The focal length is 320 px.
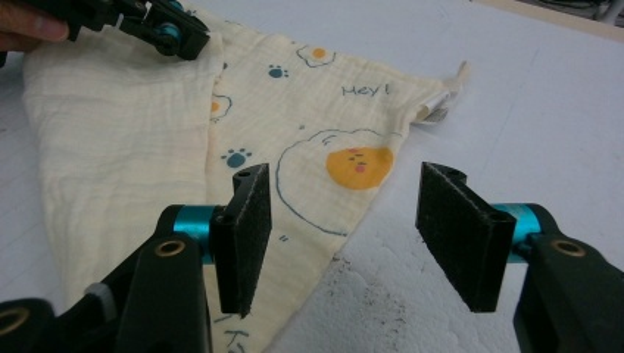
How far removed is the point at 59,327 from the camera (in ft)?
0.174

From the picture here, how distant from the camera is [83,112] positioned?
21.3cm

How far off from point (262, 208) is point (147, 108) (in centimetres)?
15.9

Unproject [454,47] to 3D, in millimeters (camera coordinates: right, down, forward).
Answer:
(114, -103, 255)

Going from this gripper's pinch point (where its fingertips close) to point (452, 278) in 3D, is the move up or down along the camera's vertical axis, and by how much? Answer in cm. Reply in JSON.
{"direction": "down", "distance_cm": 2.0}

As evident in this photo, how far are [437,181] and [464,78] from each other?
0.176m

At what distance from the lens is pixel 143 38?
21.8cm

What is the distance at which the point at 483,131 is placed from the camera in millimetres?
200

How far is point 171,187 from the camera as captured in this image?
0.177 m

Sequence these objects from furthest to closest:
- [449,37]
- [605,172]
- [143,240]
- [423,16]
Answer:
[423,16]
[449,37]
[605,172]
[143,240]

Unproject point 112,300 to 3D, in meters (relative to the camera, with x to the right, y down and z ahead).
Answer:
(-0.040, 0.025, 0.063)

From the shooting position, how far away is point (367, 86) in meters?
0.227

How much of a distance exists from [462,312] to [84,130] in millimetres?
238

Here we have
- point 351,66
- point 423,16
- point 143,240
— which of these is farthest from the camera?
point 423,16

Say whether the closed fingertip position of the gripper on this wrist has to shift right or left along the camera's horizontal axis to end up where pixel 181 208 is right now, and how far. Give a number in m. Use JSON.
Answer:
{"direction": "left", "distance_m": 0.042}

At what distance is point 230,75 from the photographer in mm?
236

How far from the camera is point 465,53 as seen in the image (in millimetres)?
251

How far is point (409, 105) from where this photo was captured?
8.41 inches

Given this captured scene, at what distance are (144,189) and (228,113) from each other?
0.231ft

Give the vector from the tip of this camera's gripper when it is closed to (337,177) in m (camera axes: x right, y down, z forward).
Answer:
(0.006, -0.006, 0.067)

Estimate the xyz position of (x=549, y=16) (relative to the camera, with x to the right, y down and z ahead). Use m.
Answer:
(0.216, -0.145, 0.288)

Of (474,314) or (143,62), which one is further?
(143,62)

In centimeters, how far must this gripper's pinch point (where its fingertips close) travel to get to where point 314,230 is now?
5.3

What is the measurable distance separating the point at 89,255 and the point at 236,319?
0.081 m

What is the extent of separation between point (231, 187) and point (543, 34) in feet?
0.931

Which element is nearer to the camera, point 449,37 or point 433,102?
point 433,102

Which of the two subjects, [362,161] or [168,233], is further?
[362,161]
